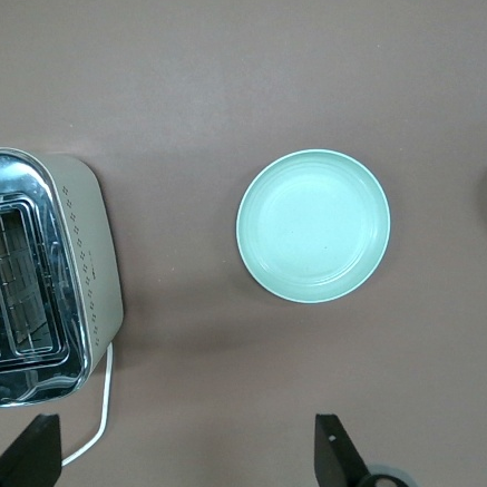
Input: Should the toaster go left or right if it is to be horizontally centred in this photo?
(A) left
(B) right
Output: (B) right
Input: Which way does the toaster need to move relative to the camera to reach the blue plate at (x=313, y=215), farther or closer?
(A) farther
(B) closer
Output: (A) farther
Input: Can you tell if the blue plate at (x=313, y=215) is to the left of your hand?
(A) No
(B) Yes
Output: (A) No
